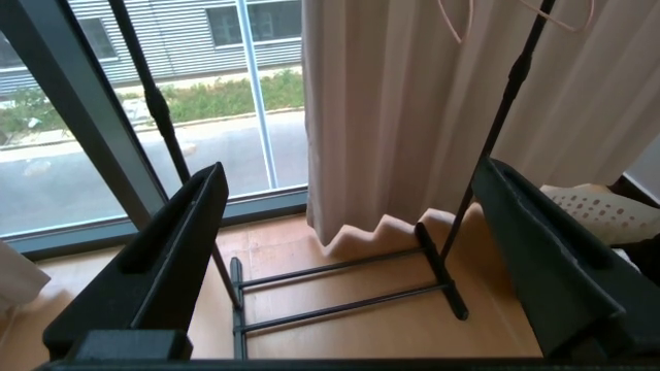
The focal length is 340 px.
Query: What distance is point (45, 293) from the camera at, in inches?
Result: 50.7 in.
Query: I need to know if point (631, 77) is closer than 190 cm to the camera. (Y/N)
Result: Y.
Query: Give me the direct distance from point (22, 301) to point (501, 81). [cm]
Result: 178.0 cm.
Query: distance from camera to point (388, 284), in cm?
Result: 129.7 cm.
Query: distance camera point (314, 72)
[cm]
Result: 86.6 cm.
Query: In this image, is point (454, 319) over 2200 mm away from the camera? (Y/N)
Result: N.
